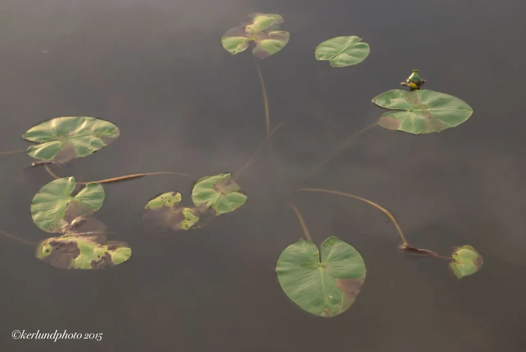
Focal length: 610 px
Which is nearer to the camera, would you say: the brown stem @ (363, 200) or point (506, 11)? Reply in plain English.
It looks like the brown stem @ (363, 200) is nearer.
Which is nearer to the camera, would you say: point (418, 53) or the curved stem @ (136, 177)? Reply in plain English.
It looks like the curved stem @ (136, 177) is nearer.
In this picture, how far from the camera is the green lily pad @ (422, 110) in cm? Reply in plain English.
Estimated at 177 centimeters.
